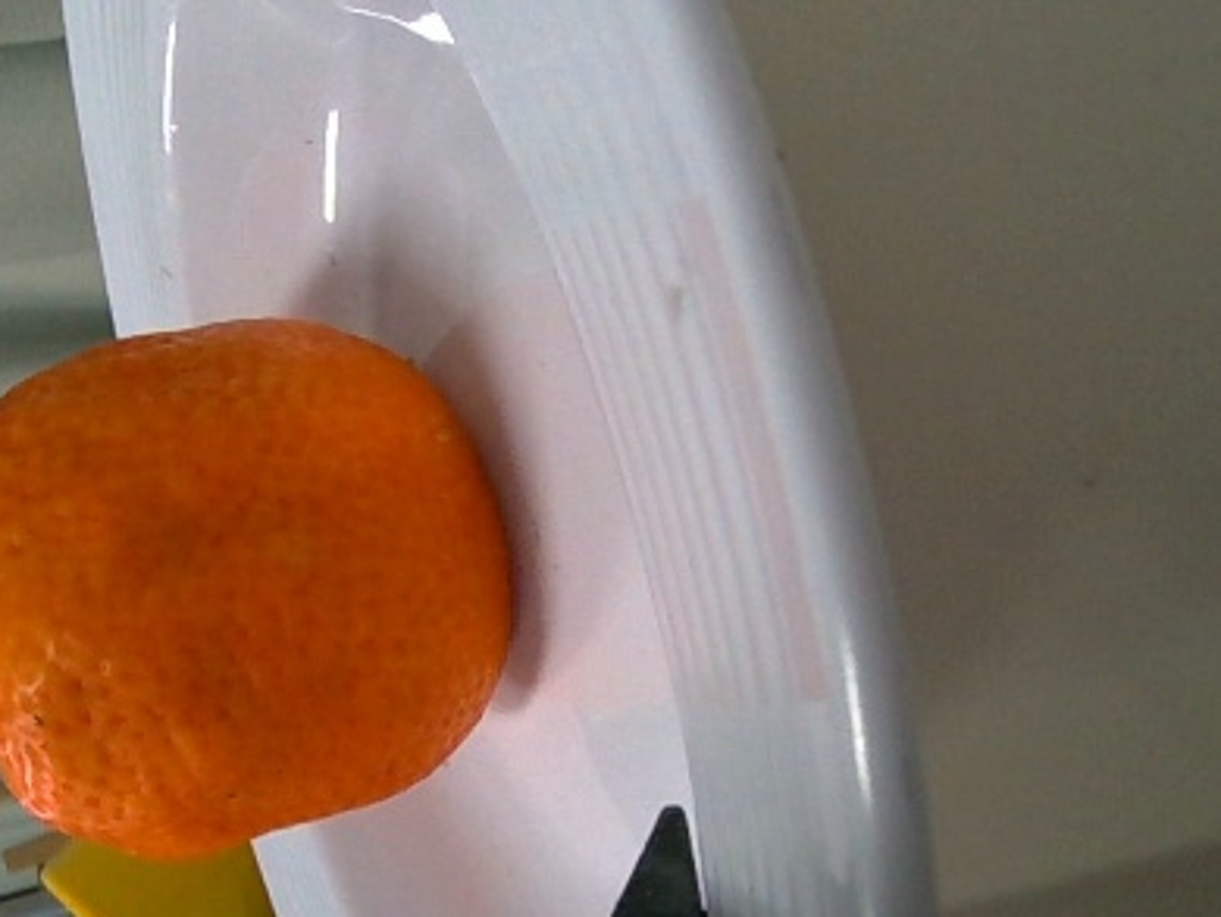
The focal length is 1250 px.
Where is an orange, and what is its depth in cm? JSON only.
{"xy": [220, 555], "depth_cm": 13.3}
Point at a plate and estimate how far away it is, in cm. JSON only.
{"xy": [408, 79], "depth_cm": 14.3}
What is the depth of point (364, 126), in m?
0.15
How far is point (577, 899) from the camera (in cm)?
17.1
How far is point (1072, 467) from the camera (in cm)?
9.7
